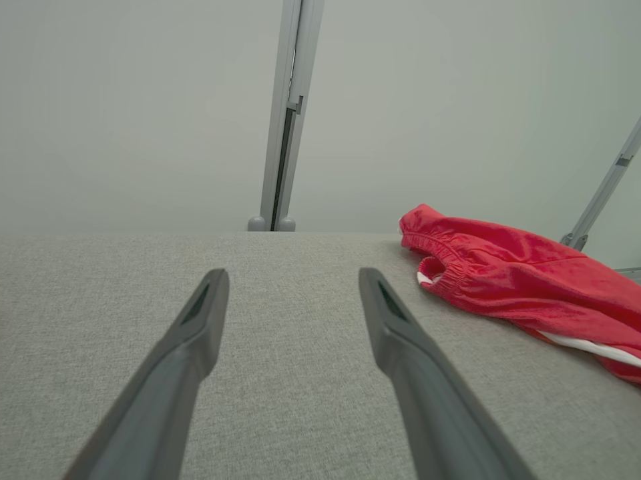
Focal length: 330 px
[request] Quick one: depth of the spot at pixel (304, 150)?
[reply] 71.4 centimetres
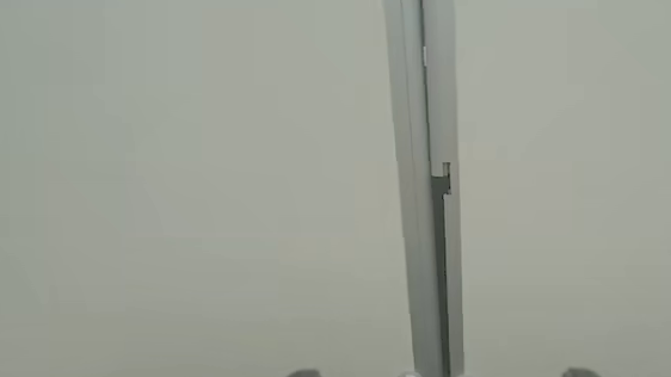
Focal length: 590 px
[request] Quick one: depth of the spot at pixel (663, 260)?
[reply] 60.2 centimetres
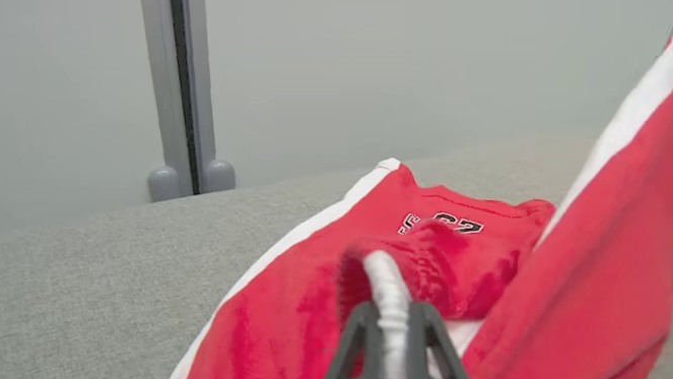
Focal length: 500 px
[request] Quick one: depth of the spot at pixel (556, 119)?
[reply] 102.7 centimetres
